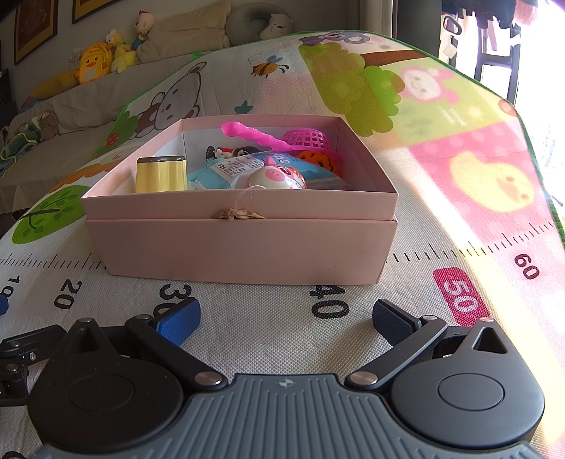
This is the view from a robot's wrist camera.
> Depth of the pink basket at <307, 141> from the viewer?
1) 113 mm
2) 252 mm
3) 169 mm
2
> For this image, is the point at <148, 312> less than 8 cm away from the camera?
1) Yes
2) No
2
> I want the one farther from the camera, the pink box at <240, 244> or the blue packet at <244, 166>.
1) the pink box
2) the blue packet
2
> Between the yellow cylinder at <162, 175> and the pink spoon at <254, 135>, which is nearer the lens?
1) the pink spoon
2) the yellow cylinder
2
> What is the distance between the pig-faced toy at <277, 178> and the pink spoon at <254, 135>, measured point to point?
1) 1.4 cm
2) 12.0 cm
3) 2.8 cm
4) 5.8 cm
4
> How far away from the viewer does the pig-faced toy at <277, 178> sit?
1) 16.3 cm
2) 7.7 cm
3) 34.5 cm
1
